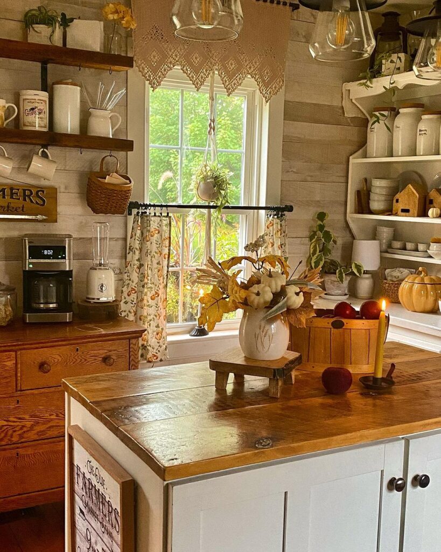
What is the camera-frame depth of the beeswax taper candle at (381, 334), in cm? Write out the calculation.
Edge pixels: (384, 299), (377, 378)
Physical size across the view ≈ 23.5 cm
Size in pixels = √((384 − 377)² + (378 − 299)²) = 79 px
Focal length ≈ 630 px
Distance = focal length × physical size ÷ size in pixels = 630 × 23.5 ÷ 79 = 187.4 cm
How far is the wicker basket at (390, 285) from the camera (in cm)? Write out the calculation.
Edge pixels: (392, 268), (392, 303)
Physical size across the view ≈ 21.4 cm
Size in pixels = 303 − 268 = 35 px
Distance = focal length × physical size ÷ size in pixels = 630 × 21.4 ÷ 35 = 385.2 cm
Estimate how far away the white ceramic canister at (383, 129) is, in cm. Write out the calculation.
Edge pixels: (383, 107), (378, 157)
Physical size across the view ≈ 32.0 cm
Size in pixels = √((383 − 378)² + (157 − 107)²) = 50 px
Distance = focal length × physical size ÷ size in pixels = 630 × 32.0 ÷ 50 = 403.2 cm
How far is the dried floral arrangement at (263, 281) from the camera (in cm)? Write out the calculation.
Edge pixels: (194, 281), (321, 281)
Physical size across the view ≈ 37.1 cm
Size in pixels = 321 − 194 = 127 px
Distance = focal length × physical size ÷ size in pixels = 630 × 37.1 ÷ 127 = 184.0 cm
